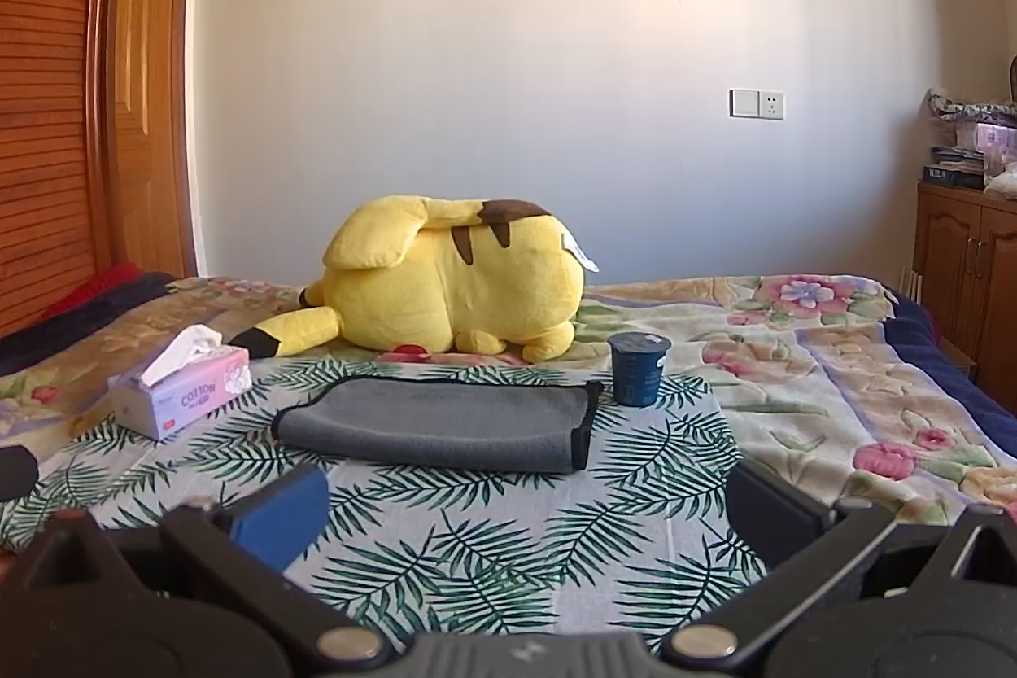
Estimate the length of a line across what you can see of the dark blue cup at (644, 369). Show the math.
True size ~ 5.4 cm
Opposite edges: (612, 369), (663, 369)
Size in the image = 663 - 612 = 51 px
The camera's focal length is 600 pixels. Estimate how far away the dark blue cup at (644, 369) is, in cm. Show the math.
Distance from the camera = focal length * true size / size in the image = 600 * 5.4 / 51 = 63.5 cm
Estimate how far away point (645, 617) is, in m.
0.330
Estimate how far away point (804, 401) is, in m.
0.669
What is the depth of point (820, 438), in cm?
58.5
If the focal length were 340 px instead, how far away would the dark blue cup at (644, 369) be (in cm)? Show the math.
Distance from the camera = focal length * true size / size in the image = 340 * 5.4 / 51 = 36.0 cm
